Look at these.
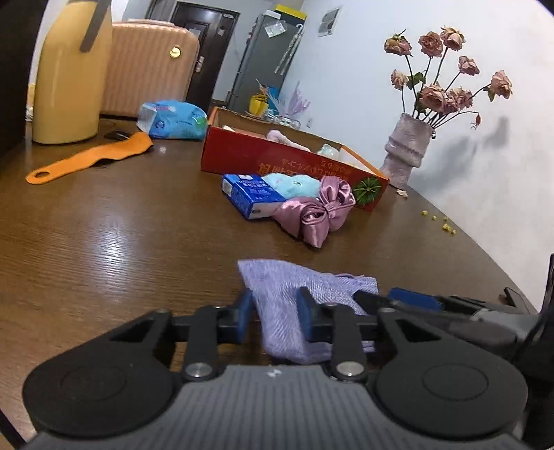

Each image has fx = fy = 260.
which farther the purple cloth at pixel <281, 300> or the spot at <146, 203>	The spot at <146, 203>
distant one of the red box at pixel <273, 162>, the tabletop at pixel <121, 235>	The red box
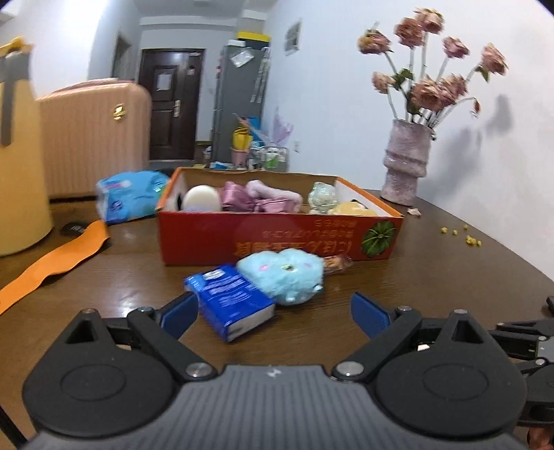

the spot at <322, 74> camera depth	1523 millimeters
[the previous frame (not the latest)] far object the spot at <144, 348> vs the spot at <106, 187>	The spot at <106, 187>
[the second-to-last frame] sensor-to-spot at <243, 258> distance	238 millimeters
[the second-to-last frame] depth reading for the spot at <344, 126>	1522 millimeters
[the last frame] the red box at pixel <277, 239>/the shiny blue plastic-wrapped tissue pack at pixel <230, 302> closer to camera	The shiny blue plastic-wrapped tissue pack
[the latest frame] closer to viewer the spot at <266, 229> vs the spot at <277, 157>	The spot at <266, 229>
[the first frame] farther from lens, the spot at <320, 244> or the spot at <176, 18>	The spot at <176, 18>
